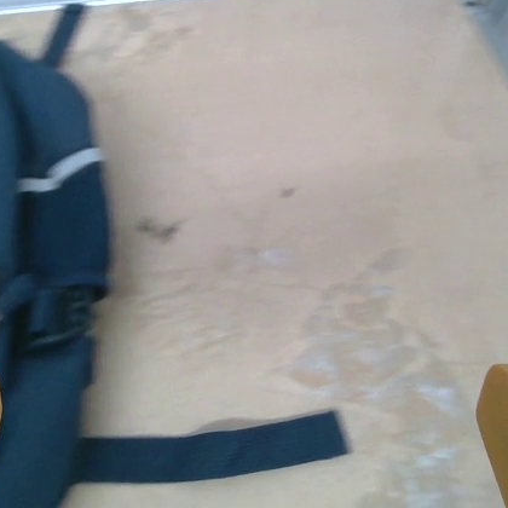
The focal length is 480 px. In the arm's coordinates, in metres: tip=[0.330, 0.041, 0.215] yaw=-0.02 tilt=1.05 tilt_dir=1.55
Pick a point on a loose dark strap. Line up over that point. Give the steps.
Loose dark strap: pixel (214, 446)
Spot straight below the gripper: (241, 477)
Offset right in the image ~ -0.015 m
Offset up in the image ~ 0.016 m
Image right, in the arm's axes = (cos(yaw), sin(yaw)) = (cos(-0.02), sin(-0.02)) = (1.000, -0.020)
Image up, in the arm's axes = (-sin(yaw), cos(yaw)) = (0.020, 1.000)
Move = offset right * image right + offset up * image up = -0.015 * (1.000, -0.020) + 0.016 * (0.020, 1.000) = (-0.015, 0.016) m
New position = tip + move = (0.330, 0.041) + (-0.015, 0.016) = (0.315, 0.057) m
Distance to move = sqrt((-0.015)**2 + 0.016**2) = 0.022 m
Already lined up (within 0.02 m)? 0.022 >= 0.02, so no
